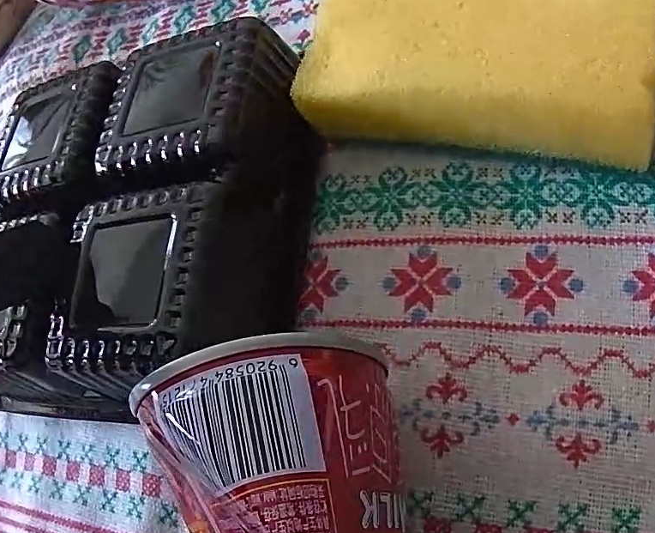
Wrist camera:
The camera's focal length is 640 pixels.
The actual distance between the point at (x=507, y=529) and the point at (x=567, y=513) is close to 0.013 metres.
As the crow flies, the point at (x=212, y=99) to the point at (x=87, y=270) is 0.052 metres.
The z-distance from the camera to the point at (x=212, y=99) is 0.153 metres.
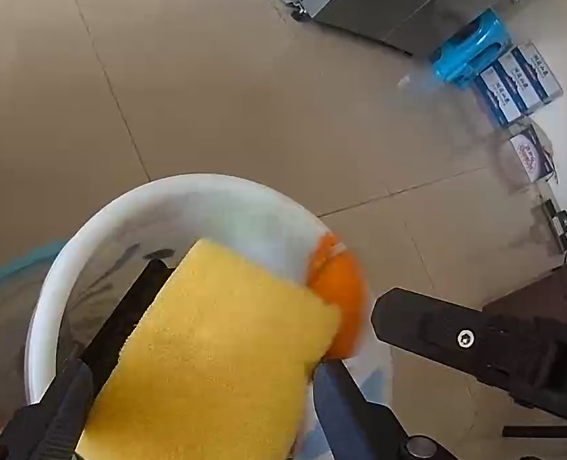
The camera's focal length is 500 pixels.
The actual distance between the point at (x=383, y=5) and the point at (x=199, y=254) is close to 1.300 metres.
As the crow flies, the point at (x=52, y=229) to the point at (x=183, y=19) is 0.561 metres.
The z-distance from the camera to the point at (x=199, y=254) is 0.120 metres.
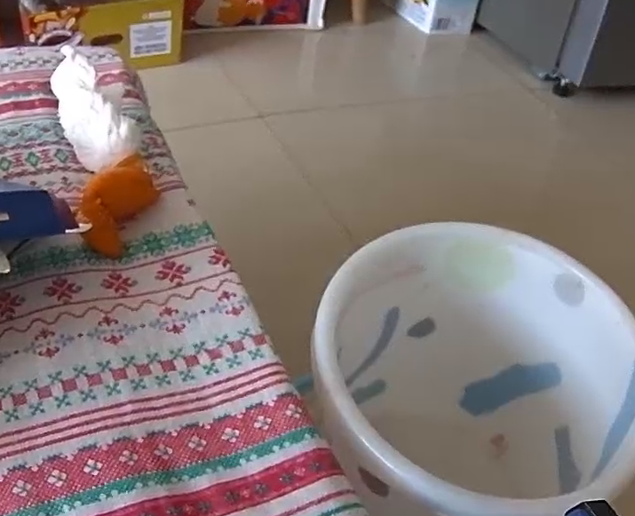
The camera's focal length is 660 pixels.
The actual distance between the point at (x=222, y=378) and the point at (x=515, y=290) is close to 0.210 metres.
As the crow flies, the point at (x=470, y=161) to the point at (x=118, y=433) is 0.897 metres.
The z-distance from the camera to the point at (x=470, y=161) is 1.049 metres.
